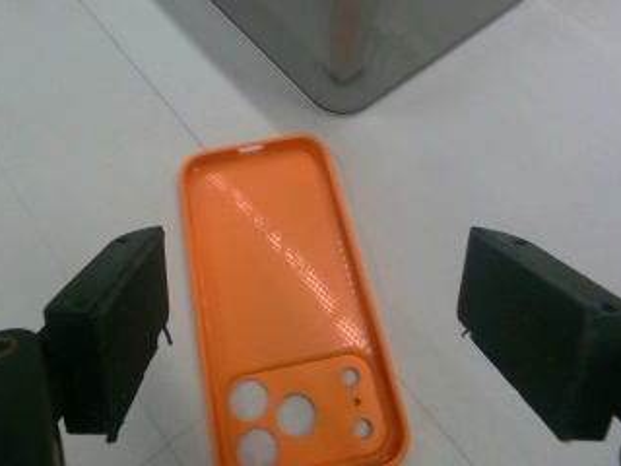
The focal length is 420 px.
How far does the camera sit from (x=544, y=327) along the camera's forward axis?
0.253ft

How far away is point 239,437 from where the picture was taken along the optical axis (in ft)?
0.564

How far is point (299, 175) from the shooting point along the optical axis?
0.216m

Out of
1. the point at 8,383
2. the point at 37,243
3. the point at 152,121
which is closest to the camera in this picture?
the point at 8,383

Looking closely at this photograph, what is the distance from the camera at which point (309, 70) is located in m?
0.218

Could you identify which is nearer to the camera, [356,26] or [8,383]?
[8,383]

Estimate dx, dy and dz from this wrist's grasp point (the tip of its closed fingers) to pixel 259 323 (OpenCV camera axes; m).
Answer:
(-0.022, 0.034, 0.075)

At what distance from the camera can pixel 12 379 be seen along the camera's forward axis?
53mm

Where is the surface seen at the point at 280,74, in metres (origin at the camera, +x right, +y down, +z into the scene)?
(-0.018, -0.091, 0.240)

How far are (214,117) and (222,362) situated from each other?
130 millimetres

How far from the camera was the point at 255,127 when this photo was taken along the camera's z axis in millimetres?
227

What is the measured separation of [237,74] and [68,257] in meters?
0.135

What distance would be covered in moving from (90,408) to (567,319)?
7.9cm

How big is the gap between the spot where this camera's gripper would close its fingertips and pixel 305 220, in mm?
95

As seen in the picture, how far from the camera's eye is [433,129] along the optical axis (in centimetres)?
23.1

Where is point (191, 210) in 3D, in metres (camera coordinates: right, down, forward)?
(-0.059, -0.011, 0.205)

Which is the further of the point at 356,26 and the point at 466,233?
the point at 466,233

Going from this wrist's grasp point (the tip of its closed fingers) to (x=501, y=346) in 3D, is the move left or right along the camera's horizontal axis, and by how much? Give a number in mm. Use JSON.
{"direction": "right", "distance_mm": 39}

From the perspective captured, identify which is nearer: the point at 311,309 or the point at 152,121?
the point at 311,309

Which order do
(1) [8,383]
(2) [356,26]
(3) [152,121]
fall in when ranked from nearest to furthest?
1. (1) [8,383]
2. (2) [356,26]
3. (3) [152,121]

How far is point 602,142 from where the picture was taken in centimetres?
23.3

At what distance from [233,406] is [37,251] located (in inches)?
4.80

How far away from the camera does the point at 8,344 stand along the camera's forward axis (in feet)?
0.197

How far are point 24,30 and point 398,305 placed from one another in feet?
0.900

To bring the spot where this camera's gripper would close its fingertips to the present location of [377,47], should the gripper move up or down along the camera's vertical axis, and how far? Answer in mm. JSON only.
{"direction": "up", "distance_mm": 88}

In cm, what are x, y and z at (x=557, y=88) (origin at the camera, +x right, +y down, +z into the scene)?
(13.6, -8.0, 24.5)

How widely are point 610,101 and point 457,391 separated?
18.2 cm
